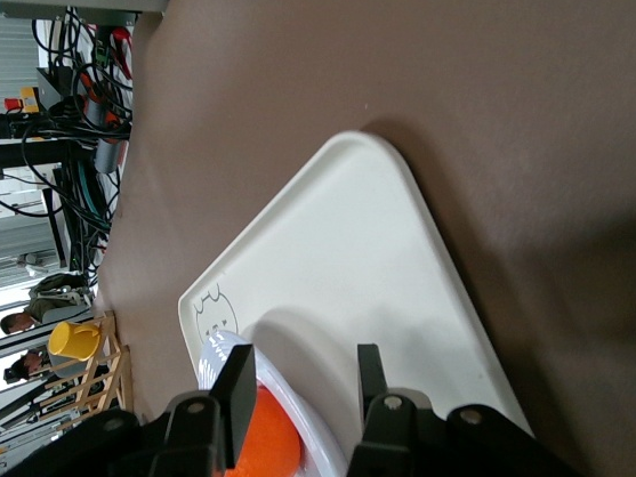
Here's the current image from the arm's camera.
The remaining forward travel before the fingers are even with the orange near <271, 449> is 107 millimeters.
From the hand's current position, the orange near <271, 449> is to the left.
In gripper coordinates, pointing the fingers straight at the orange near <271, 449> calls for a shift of 29 millimeters left and 111 millimeters down.
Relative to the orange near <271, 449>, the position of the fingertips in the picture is higher.
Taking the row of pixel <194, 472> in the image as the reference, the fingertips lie above it.
